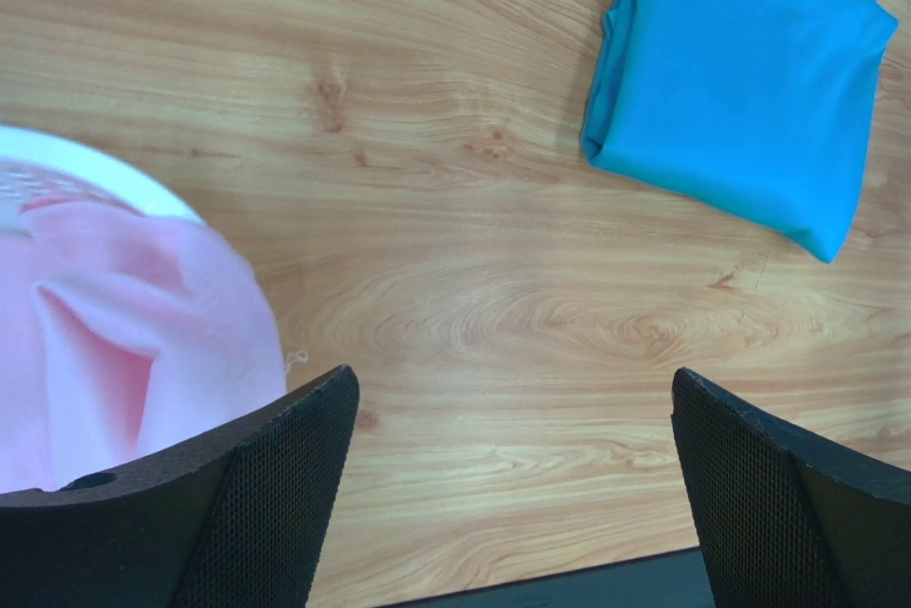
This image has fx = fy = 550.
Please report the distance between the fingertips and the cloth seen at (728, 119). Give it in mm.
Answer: Around 262 mm, I'd say.
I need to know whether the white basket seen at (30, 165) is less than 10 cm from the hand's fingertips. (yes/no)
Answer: No
